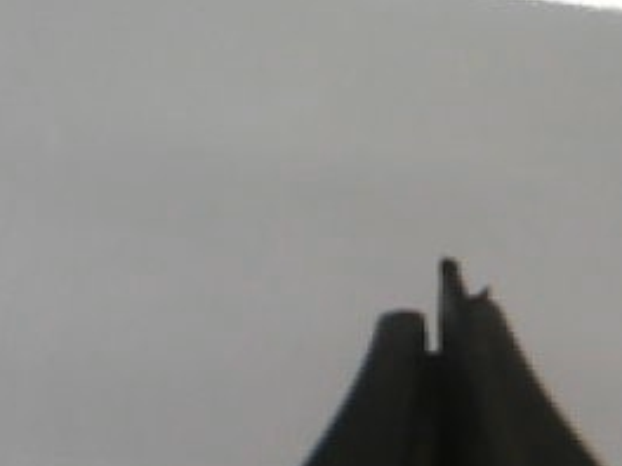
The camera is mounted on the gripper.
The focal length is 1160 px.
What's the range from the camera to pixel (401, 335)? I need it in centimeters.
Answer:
around 10.8 centimetres
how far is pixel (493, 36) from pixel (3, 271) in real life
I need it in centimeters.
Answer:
around 17.1 centimetres
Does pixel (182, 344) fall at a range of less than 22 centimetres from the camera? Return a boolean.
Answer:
false
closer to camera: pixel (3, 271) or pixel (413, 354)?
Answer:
pixel (413, 354)
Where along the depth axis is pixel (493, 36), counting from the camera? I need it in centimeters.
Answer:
around 35.6 centimetres
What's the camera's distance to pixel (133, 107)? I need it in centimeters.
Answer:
around 37.1 centimetres
